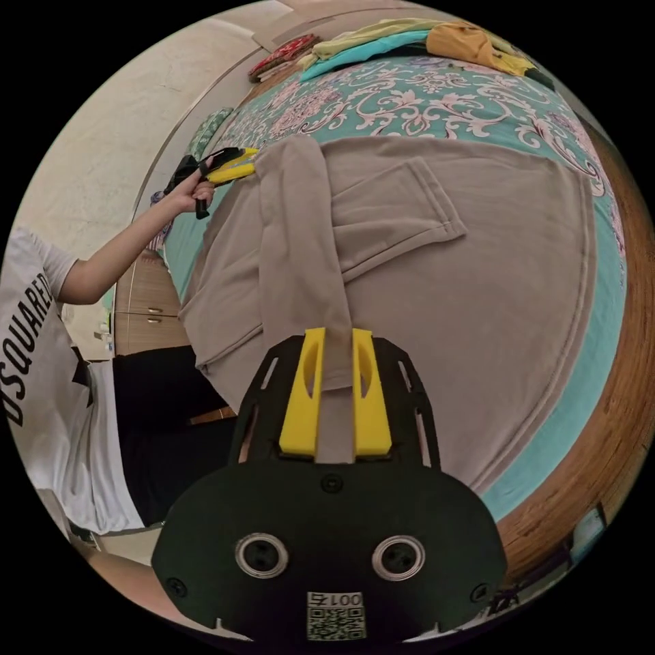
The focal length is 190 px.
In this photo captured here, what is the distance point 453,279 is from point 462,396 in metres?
0.09

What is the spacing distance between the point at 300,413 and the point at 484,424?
0.14 meters

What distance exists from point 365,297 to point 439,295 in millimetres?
67

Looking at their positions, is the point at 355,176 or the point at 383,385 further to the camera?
the point at 355,176

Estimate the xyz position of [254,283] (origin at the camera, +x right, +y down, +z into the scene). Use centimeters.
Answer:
(-10.5, -7.4, 26.0)

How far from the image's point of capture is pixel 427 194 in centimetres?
13.7

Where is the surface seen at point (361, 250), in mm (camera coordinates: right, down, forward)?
(33, -81, 172)

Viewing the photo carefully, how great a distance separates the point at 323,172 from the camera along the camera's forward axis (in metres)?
0.20

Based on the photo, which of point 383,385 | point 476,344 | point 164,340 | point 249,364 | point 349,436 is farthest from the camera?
point 164,340

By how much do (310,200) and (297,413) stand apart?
23.4 centimetres

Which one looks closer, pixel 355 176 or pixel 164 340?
pixel 355 176

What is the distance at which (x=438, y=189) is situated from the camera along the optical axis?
5.20 inches

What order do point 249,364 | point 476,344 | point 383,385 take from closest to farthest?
point 383,385, point 476,344, point 249,364

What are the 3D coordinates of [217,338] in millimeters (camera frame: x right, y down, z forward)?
(-193, 6, 305)

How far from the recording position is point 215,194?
1.521 ft

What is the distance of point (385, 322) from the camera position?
16.4cm

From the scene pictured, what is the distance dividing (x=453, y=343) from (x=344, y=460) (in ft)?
0.53

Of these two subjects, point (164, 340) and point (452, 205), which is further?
point (164, 340)

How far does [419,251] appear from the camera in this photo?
0.14 meters

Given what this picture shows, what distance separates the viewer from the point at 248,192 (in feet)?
0.93

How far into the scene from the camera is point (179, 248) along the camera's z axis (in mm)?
688

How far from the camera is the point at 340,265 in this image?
186mm

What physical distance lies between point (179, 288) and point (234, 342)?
1.845 feet
